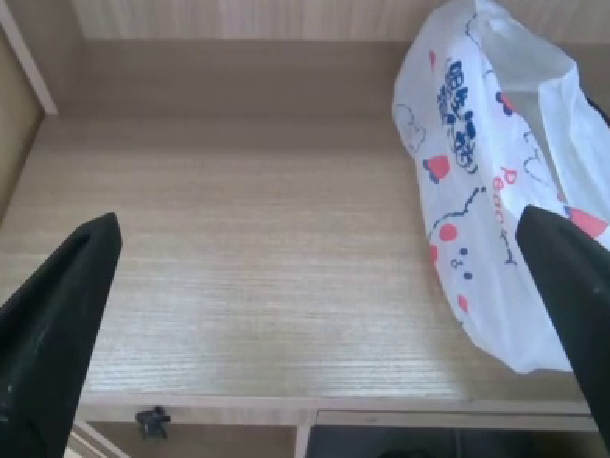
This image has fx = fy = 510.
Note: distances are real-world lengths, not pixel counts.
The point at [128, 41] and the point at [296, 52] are 8 inches apart.
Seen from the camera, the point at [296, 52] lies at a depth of 25 inches.
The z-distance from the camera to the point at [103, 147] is 21 inches.
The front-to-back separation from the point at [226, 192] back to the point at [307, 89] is 4 inches.
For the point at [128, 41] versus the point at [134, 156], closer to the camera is the point at [134, 156].
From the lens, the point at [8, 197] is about 20 inches away.
